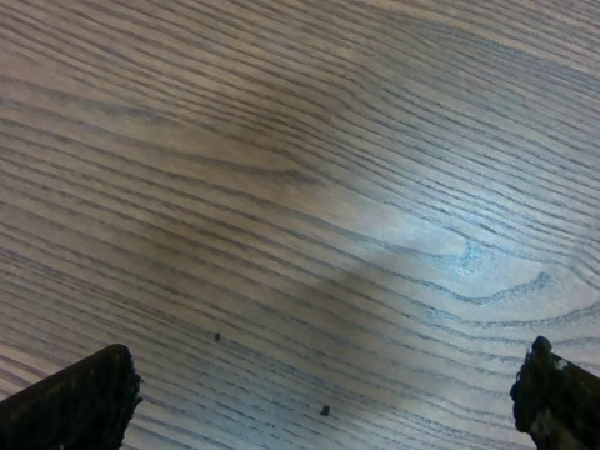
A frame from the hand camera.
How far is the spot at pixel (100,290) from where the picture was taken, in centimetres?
About 19.0 centimetres.

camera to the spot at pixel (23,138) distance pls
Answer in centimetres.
About 19.3 centimetres.

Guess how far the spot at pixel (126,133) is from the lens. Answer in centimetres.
About 18.9 centimetres.

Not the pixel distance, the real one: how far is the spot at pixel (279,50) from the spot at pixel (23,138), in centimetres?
About 12.2 centimetres.

